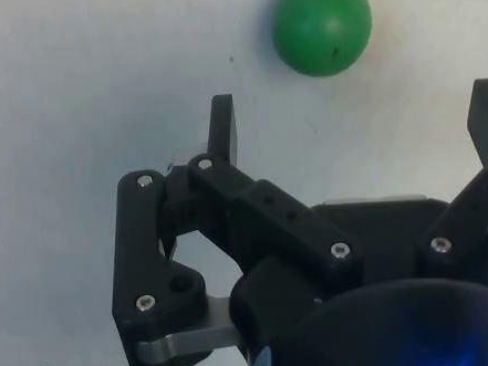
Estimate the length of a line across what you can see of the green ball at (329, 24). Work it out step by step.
Actual size ≈ 4.3 cm
Edges: (271, 24), (371, 24)
Size in pixels = 371 - 271 = 100 px
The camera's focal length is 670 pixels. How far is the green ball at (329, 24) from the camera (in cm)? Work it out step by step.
Depth = focal length * actual size / size in pixels = 670 * 4.3 / 100 = 28.8 cm
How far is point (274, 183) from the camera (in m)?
0.38
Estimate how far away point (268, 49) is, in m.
0.33
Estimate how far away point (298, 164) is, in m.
0.37
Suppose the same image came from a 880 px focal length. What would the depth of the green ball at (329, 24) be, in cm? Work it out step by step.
Depth = focal length * actual size / size in pixels = 880 * 4.3 / 100 = 37.8 cm
